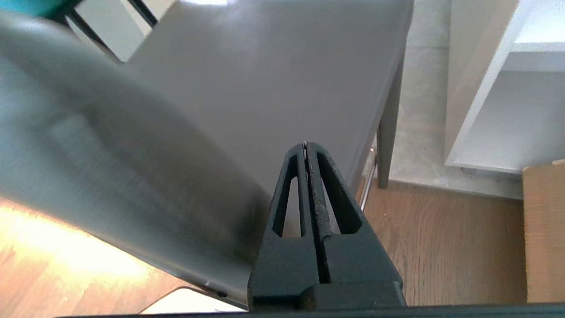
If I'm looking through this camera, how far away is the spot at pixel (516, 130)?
71.1 cm.
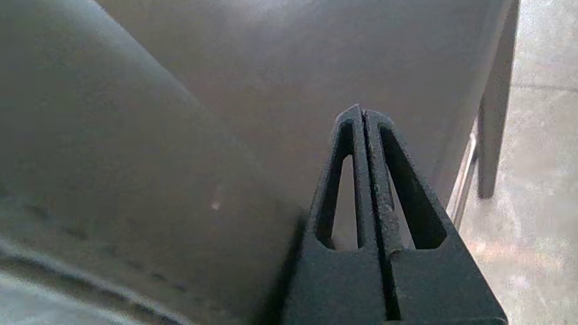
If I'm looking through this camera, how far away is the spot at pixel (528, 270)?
65.9 cm.
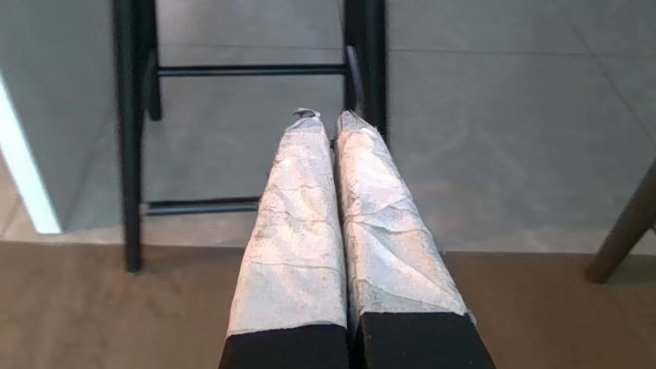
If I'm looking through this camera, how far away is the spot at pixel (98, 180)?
100.2 cm.
